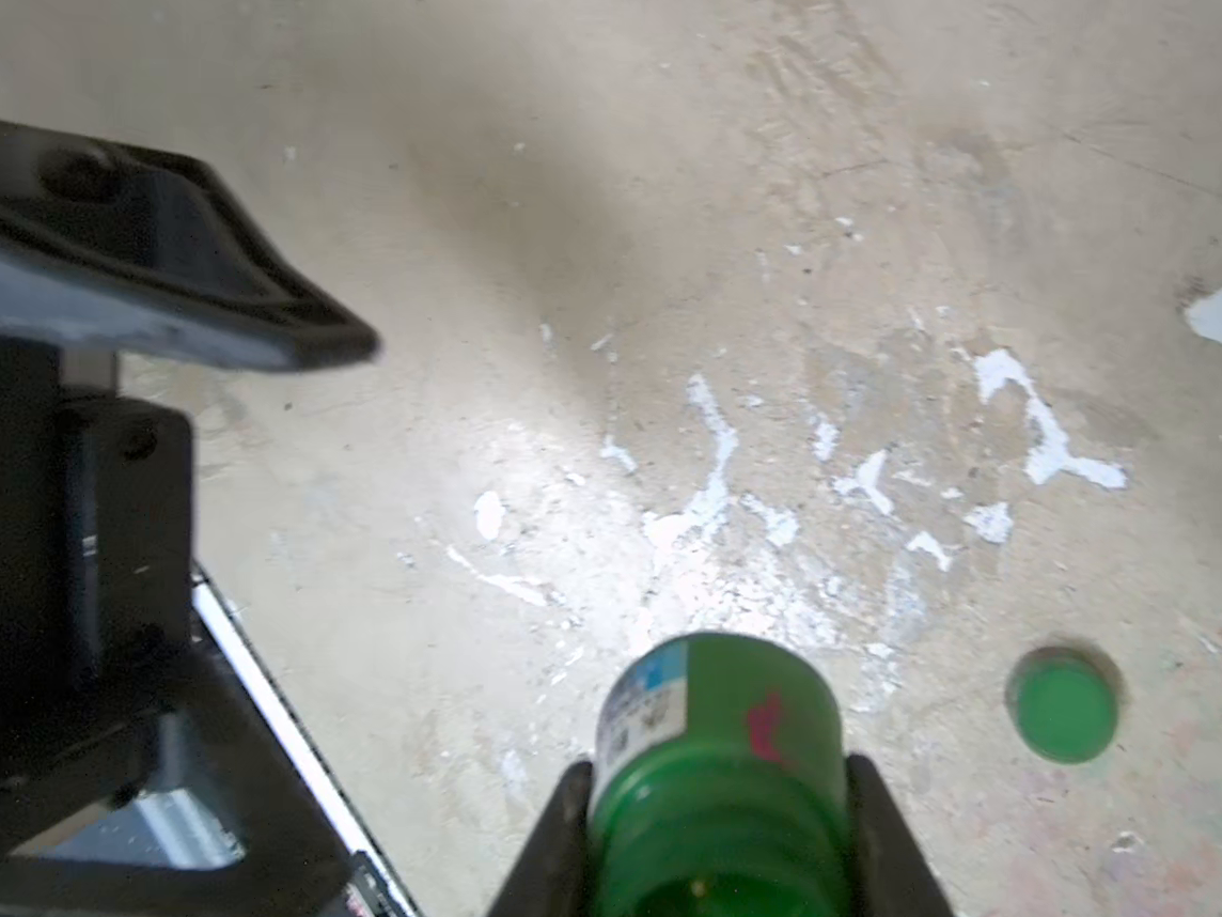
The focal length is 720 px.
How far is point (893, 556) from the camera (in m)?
0.261
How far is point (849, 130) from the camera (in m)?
0.259
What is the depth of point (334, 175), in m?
0.301
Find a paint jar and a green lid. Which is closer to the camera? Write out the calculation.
Paint jar: pixel (717, 830), depth ≈ 6.8 cm
Green lid: pixel (1066, 701), depth ≈ 24.2 cm
Comparison: 6.8 < 24.2
Closer: paint jar
